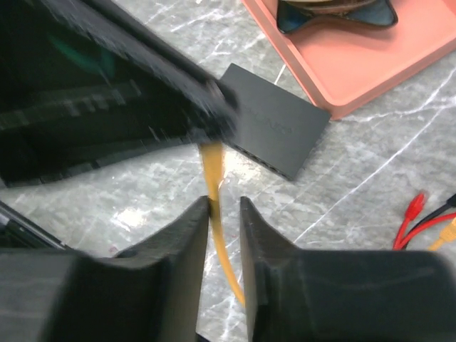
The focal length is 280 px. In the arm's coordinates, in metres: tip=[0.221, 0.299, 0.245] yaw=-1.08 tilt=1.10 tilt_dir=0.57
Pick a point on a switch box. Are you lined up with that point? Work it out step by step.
Switch box: pixel (274, 136)
Going straight down, the gripper lands at: (223, 204)
Gap right in the picture ≈ 0.024 m
Gap up in the picture ≈ 0.107 m
Picture right, in the arm's axes = (cos(yaw), sin(yaw)) = (cos(-1.08), sin(-1.08)) = (0.471, -0.882)
Picture up, in the arm's axes = (-sin(yaw), cos(yaw)) = (0.882, 0.471)
Move = gap right × picture right + gap up × picture up = 0.024 × (0.471, -0.882) + 0.107 × (0.882, 0.471) = (0.106, 0.029) m
New position = tip + move = (0.221, 0.299) + (0.106, 0.029) = (0.327, 0.328) m
Length of the move = √(0.106² + 0.029²) = 0.110 m
Lined up (within 0.02 m)? 0.110 ≥ 0.02, so no
